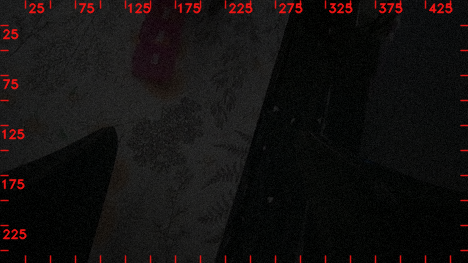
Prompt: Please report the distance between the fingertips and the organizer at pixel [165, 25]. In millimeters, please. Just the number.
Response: 193

